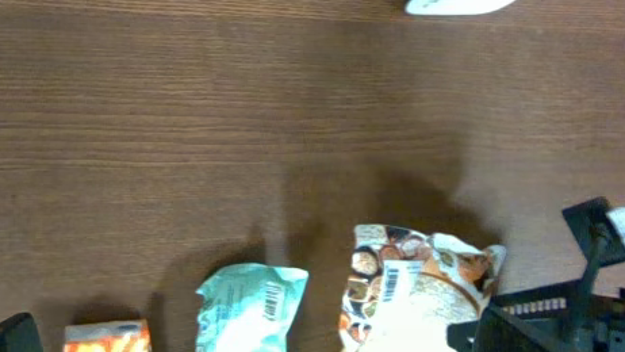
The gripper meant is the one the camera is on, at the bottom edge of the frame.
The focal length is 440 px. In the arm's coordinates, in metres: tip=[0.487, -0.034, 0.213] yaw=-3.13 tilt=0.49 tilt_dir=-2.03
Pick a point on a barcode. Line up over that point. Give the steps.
Barcode: at (273, 289)
Where the gripper would land: (186, 220)
Gap right in the picture ≈ 0.055 m
Gap up in the picture ≈ -0.043 m
Picture right, in the arm's axes = (cos(yaw), sin(yaw)) = (cos(-3.13), sin(-3.13)) = (-1.000, -0.012)
Picture up, in the arm's axes = (-sin(yaw), cos(yaw)) = (0.012, -1.000)
Move = gap right · picture right + gap up · picture up = 0.055 · (-1.000, -0.012) + (-0.043) · (0.012, -1.000) = (-0.056, 0.042) m
Goal = tip + move = (0.487, -0.034) + (-0.056, 0.042) = (0.431, 0.008) m
Distance to move = √((-0.056)² + 0.042²) = 0.070 m
Lined up to begin with (within 0.02 m)? 0.070 ≥ 0.02, so no
